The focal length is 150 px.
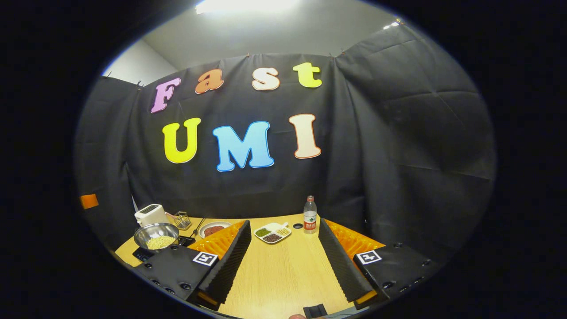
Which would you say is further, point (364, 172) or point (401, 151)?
point (364, 172)

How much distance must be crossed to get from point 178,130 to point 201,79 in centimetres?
43.7

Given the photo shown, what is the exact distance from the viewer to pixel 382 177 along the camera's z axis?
2.091 ft

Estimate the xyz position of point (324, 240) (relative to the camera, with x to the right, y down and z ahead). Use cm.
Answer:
(3.9, 8.6, 11.6)

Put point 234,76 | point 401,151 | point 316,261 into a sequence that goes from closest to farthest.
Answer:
point 316,261
point 401,151
point 234,76

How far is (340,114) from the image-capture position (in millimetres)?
816

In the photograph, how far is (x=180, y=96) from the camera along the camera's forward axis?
2.274 ft

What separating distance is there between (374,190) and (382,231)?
28.3cm

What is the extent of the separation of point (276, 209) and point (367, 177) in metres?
0.60

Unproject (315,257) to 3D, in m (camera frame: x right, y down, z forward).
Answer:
(0.117, 0.409, 0.420)

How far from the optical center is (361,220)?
80.4 centimetres

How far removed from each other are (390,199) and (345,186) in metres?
0.31

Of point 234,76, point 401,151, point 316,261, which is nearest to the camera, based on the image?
point 316,261

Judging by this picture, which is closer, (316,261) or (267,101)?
(316,261)

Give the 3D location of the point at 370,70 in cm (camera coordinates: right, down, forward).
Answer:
(52.4, -64.4, 57.6)

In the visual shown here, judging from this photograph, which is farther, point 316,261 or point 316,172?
point 316,172

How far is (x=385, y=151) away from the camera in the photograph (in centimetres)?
62.4

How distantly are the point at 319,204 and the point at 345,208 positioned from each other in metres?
0.18

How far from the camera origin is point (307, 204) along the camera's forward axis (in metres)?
0.60

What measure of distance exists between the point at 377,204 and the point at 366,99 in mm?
711

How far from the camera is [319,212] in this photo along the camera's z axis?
0.89 meters

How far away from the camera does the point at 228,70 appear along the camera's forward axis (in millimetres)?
735

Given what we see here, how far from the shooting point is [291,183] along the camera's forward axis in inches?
33.69
